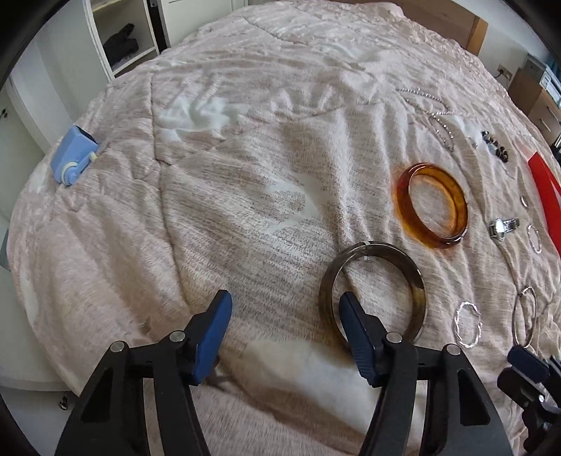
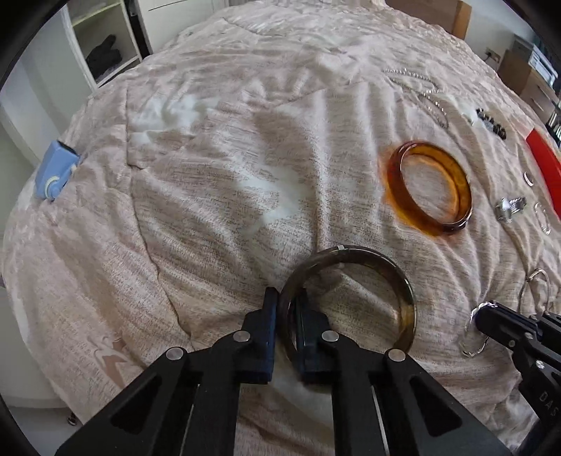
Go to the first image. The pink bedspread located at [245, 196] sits 14.0 cm from the camera.
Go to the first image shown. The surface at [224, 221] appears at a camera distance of 13.3 cm.
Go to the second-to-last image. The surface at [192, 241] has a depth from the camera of 12.9 cm.
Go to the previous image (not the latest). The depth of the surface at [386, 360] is 6.5 cm.
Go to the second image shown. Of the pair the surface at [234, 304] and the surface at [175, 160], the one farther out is the surface at [175, 160].
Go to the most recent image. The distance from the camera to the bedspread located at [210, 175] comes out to 12.5 cm.
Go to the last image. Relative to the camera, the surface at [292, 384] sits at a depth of 8.6 cm.
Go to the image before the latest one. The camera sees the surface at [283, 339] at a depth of 10.8 cm.
